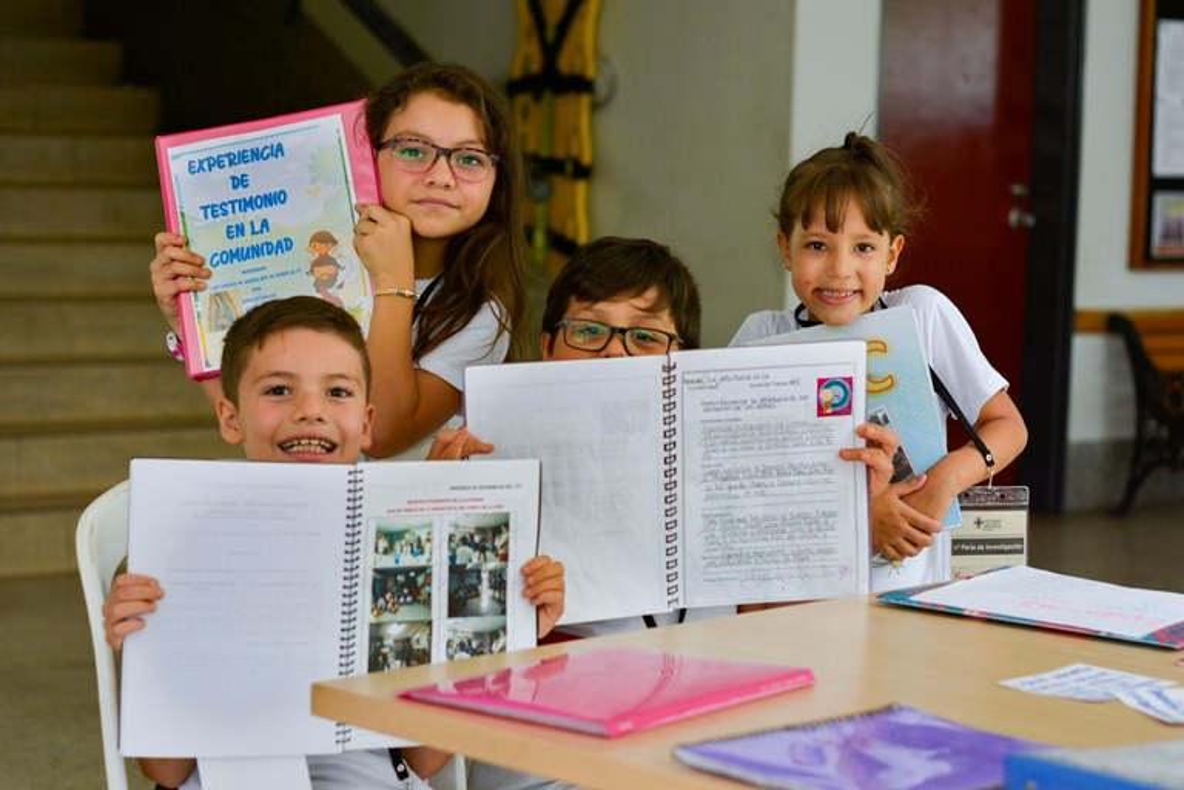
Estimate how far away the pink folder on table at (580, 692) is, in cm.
172.2
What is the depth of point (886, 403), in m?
2.429
